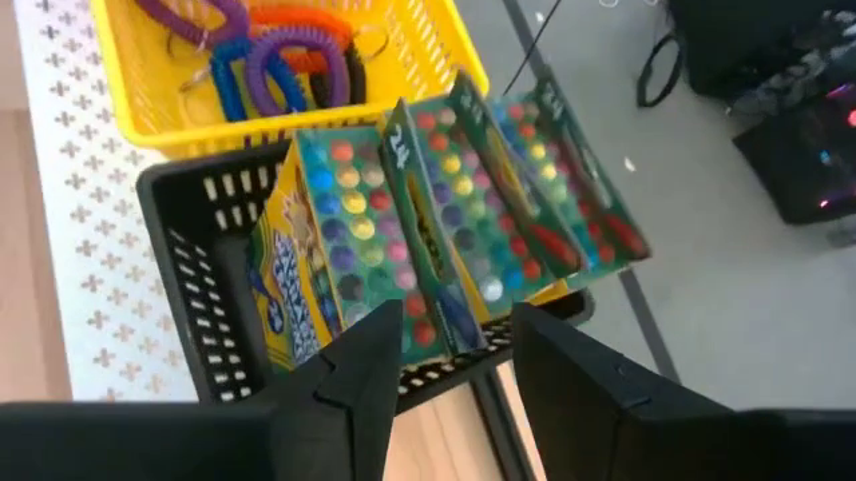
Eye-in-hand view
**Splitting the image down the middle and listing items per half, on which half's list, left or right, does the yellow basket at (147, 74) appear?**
left

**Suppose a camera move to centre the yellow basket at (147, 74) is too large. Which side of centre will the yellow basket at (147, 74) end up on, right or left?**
right

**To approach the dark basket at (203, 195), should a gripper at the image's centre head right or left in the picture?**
left

